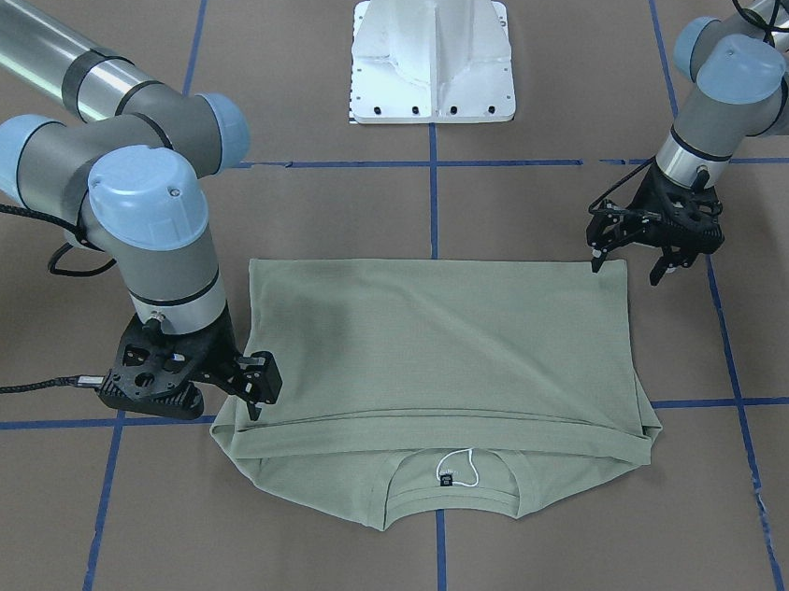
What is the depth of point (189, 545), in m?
0.754
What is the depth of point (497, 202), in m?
0.977
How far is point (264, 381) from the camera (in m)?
0.654
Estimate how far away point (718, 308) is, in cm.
91.9
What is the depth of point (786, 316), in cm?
91.8
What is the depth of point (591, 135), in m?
1.030
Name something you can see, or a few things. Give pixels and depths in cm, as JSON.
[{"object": "olive green long-sleeve shirt", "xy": [505, 386], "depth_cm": 84.0}, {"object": "white string tag loop", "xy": [445, 480], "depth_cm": 79.0}]
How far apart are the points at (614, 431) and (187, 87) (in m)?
0.855
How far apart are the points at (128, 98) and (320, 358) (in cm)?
36.9
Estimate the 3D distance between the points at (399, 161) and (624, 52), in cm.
45.2
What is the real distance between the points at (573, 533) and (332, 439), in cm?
31.7
